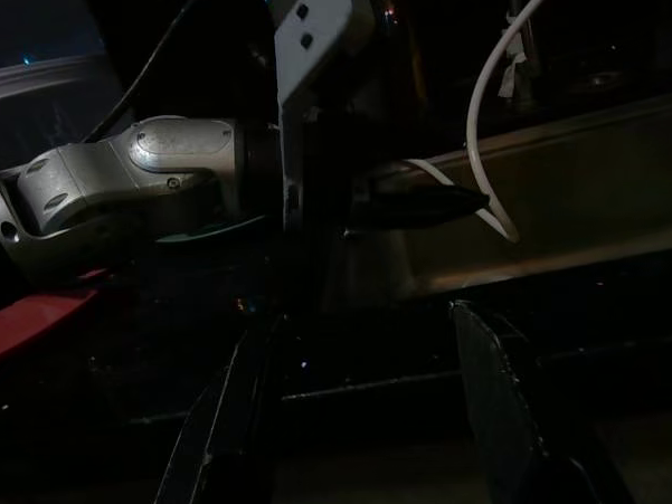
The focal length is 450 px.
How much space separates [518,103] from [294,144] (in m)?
0.49

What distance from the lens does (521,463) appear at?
7.1 cm

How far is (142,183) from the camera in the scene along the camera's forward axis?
218mm

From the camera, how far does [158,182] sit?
0.722ft

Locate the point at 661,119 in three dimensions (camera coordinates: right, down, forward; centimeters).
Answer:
(39.3, -16.0, 53.8)

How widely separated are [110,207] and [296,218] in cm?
9.0

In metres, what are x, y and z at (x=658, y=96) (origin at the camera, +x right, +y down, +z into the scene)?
(0.399, -0.192, 0.553)

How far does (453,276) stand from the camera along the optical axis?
60.7 cm

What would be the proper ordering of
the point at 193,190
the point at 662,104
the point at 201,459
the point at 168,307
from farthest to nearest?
the point at 662,104
the point at 168,307
the point at 193,190
the point at 201,459

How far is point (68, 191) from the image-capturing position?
0.21 metres

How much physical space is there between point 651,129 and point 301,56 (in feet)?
1.79

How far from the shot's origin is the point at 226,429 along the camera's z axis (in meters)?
0.07

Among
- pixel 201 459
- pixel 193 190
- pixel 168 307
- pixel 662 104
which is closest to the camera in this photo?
pixel 201 459

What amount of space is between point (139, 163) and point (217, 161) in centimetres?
3.8

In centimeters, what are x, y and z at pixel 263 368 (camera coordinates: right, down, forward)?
(-1.3, 2.1, 8.2)

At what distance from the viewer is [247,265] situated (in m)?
0.35

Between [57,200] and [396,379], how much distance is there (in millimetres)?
173

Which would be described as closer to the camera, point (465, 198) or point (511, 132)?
point (465, 198)

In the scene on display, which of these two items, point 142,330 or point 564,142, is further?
point 564,142

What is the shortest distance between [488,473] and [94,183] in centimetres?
20.5

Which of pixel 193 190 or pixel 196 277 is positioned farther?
pixel 196 277

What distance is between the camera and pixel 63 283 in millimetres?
228

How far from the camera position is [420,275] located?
0.61 metres
